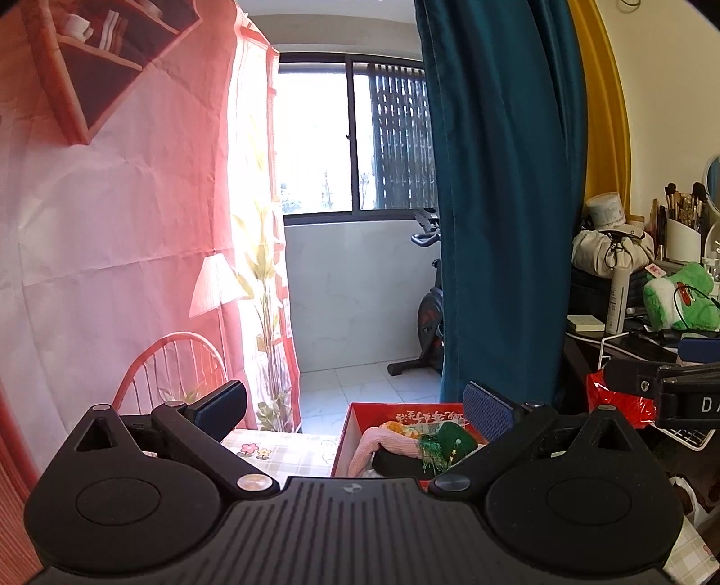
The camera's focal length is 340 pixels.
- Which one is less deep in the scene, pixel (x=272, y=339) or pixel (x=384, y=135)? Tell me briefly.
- Should be pixel (x=272, y=339).
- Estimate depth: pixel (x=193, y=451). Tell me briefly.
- 0.068 m, roughly.
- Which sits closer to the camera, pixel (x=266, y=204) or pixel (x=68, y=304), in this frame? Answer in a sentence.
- It looks like pixel (x=68, y=304) is nearer.
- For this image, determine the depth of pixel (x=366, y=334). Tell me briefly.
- Roughly 2.326 m.
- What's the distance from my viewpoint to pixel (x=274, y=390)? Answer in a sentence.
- It's 1.072 m away.
